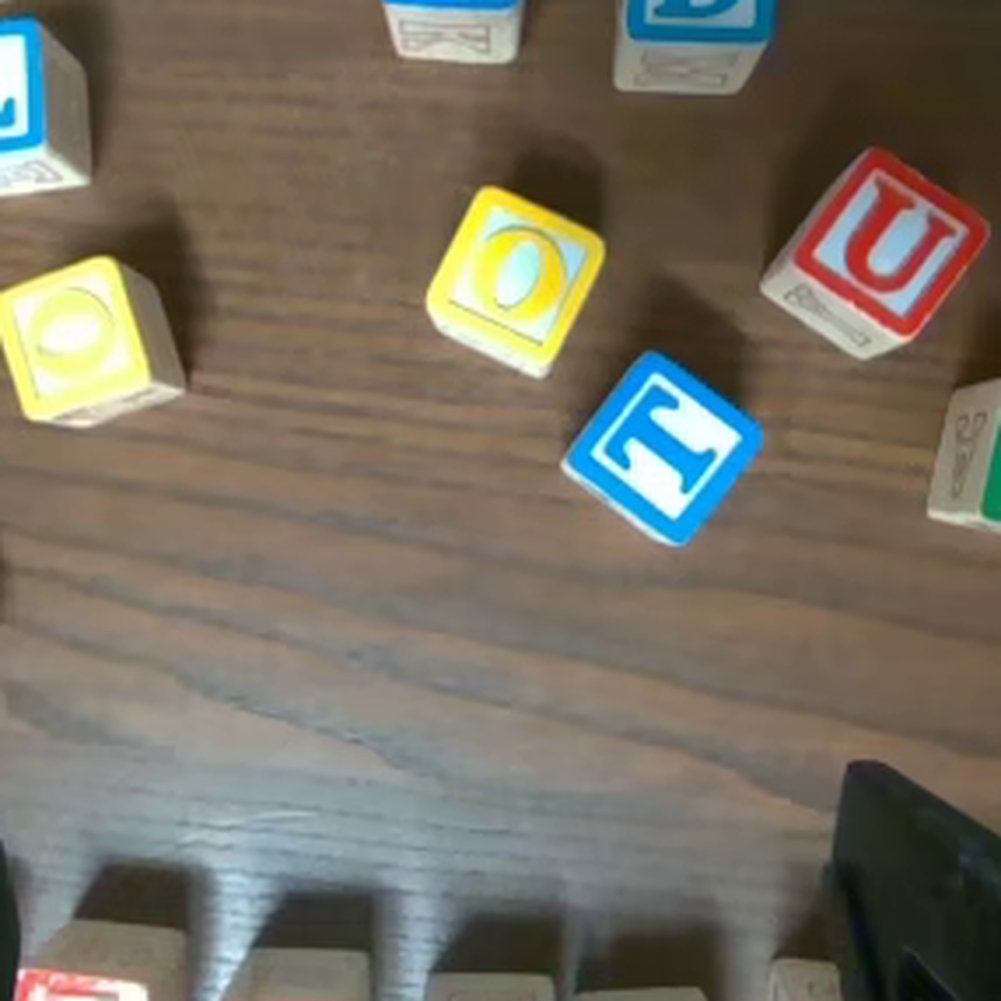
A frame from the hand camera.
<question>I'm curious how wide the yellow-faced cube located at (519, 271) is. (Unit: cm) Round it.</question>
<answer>3 cm</answer>
